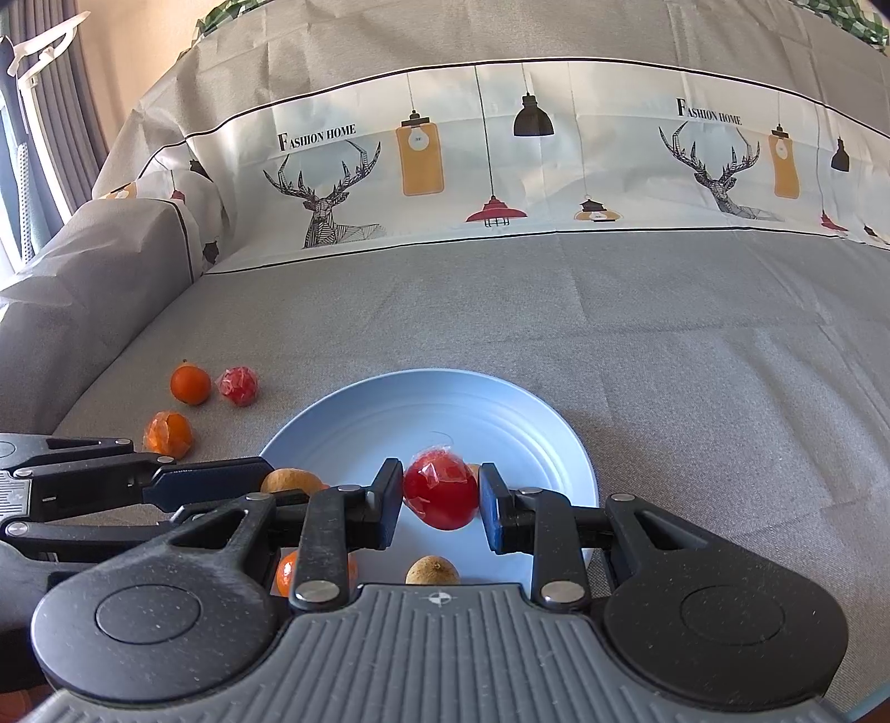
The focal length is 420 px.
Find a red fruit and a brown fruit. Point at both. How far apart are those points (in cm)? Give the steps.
Red fruit: pixel (440, 485), depth ≈ 13.2 cm
Brown fruit: pixel (431, 570), depth ≈ 16.7 cm
Gap across the image ≈ 5.0 cm
Depth gap = 16.7 − 13.2 = 3.5 cm
Distance = √(gap across the image² + depth gap²) = √(5.0² + 3.5²) = 6.1 cm
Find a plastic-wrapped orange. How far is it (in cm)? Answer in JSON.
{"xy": [168, 432], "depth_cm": 26.2}
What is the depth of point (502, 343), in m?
0.333
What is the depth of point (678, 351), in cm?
29.3
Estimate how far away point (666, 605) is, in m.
0.048
